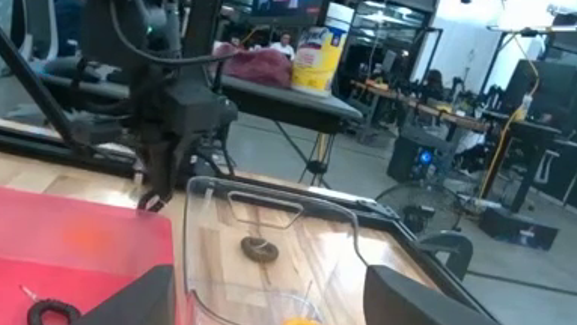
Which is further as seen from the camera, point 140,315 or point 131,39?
point 131,39

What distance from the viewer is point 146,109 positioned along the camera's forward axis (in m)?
0.470

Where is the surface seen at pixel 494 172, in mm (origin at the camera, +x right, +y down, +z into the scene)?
(1786, 97, 4503)

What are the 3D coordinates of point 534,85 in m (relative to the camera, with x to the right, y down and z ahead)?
(2.323, -0.727, 5.024)

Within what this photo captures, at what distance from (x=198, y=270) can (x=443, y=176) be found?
4159mm

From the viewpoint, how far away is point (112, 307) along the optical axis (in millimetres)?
77

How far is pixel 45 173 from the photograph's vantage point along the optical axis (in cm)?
65.3

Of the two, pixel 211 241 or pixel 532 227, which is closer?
pixel 211 241

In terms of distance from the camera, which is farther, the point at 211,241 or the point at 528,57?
the point at 528,57

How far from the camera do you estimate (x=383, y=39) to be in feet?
17.094

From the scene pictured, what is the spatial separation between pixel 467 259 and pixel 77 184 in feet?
1.909

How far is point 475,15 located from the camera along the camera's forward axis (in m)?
5.221

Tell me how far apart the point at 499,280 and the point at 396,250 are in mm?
2917

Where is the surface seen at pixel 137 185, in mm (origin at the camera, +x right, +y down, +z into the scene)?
(-225, 35, 708)

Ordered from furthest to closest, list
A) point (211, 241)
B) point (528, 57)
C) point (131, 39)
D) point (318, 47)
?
point (528, 57) → point (318, 47) → point (211, 241) → point (131, 39)

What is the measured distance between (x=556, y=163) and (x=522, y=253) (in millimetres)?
1455

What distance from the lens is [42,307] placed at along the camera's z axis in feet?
1.163

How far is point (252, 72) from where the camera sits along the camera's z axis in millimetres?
1191

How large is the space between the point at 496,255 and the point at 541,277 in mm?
327

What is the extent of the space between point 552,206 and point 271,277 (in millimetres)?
5377

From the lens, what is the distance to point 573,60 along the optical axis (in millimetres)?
5046

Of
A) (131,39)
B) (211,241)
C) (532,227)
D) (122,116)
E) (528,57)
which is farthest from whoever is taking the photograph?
(528,57)

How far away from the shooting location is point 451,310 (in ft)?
0.273
